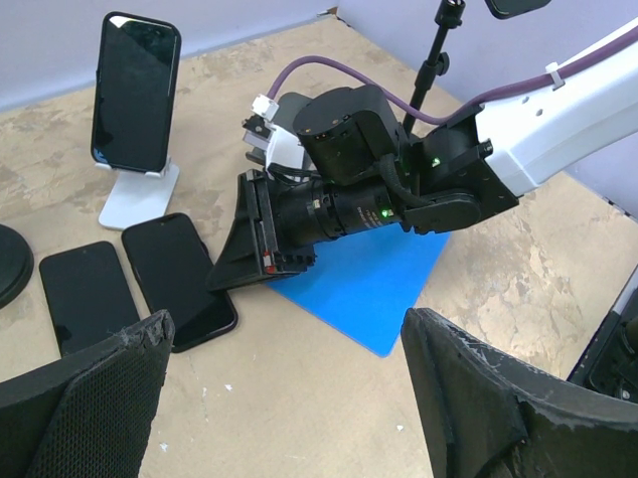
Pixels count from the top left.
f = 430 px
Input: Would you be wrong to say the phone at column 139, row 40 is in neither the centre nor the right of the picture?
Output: No
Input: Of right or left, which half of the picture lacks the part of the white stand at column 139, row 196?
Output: Right
